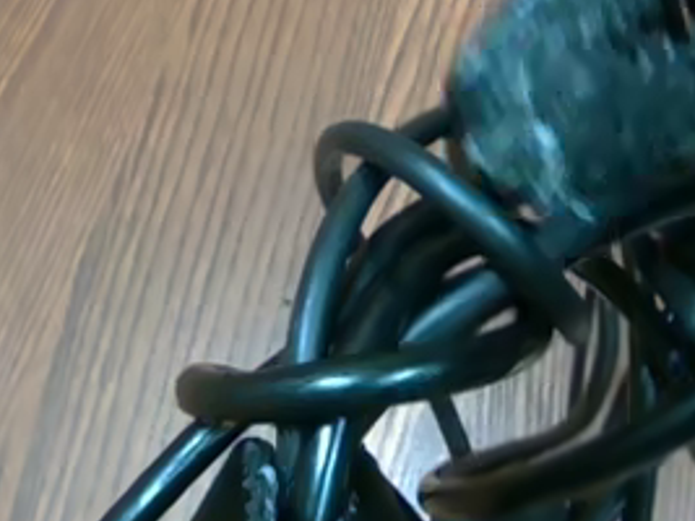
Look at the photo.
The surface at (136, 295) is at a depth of 38.7 centimeters.
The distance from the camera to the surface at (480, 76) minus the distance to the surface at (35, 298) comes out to -31.5 centimeters.
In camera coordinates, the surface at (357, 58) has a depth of 42.3 centimeters.
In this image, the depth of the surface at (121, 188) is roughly 41.5 centimeters.
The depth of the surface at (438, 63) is 41.3 centimeters.
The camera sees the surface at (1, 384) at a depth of 38.1 centimeters.
